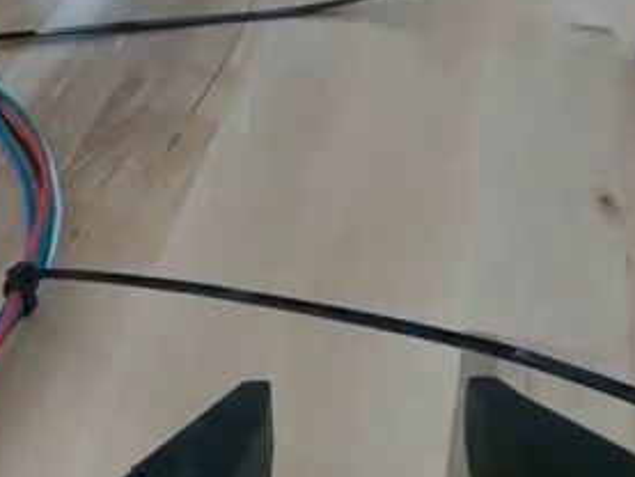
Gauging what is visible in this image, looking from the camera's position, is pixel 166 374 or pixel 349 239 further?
pixel 349 239

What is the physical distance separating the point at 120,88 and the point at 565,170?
0.518ft

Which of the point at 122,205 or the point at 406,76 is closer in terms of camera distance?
the point at 122,205

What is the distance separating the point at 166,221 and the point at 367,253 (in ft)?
0.20

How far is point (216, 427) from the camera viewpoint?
0.08 meters

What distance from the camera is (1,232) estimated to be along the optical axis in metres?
0.23

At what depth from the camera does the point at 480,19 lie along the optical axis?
301mm

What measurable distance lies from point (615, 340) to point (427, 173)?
0.257ft

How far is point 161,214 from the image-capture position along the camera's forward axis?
230 millimetres

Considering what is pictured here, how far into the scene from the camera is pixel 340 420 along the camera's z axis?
184 millimetres

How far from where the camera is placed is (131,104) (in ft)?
0.87

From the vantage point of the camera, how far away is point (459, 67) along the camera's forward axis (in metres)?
0.28

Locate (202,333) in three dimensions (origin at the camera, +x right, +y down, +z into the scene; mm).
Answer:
(-31, 26, 201)

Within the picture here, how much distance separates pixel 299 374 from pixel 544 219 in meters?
0.09

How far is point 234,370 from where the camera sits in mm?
194

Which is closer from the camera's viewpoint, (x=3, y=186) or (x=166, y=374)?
(x=166, y=374)

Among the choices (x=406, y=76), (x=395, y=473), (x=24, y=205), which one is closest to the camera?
(x=395, y=473)

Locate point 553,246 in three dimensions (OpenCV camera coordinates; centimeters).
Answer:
(7.0, 0.3, 22.3)

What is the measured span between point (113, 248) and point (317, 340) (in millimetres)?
69

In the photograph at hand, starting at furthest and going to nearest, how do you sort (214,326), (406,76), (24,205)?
(406,76)
(24,205)
(214,326)

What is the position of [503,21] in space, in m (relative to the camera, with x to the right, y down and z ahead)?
(0.073, -0.085, 0.300)

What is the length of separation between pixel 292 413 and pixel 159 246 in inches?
2.71

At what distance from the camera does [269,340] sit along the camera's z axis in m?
0.20
